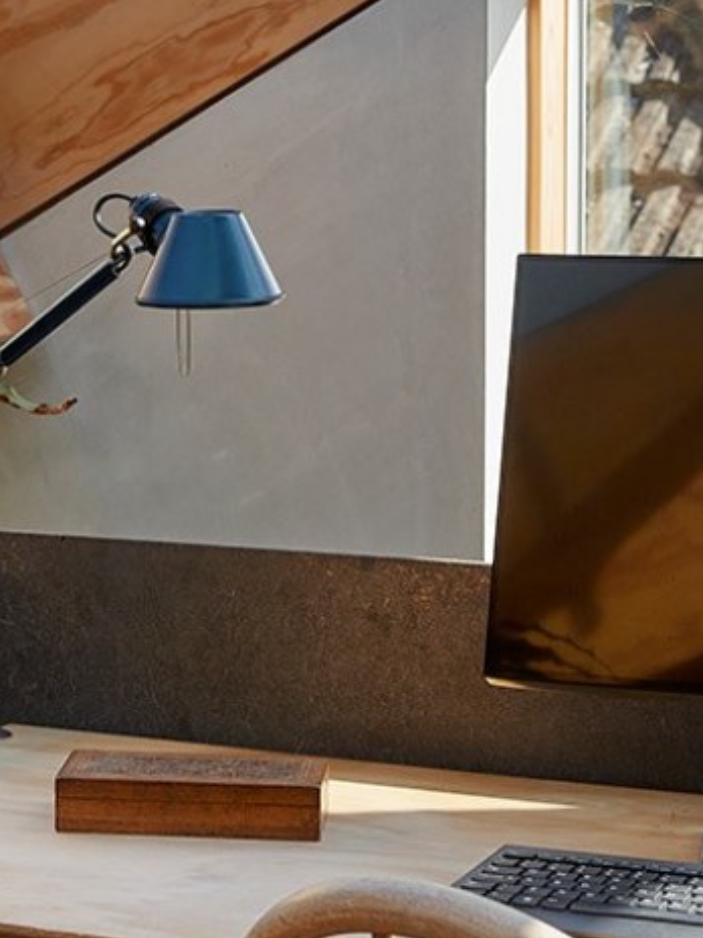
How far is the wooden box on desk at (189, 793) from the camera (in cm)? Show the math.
Edge pixels: (54, 788), (323, 798)
Real span ≈ 23.8 cm
Apparent span = √((323 - 54)² + (798 - 788)²) = 269 px
Focal length ≈ 2750 px
Distance from the camera = focal length · real span / apparent span = 2750 · 23.8 / 269 = 243.3 cm
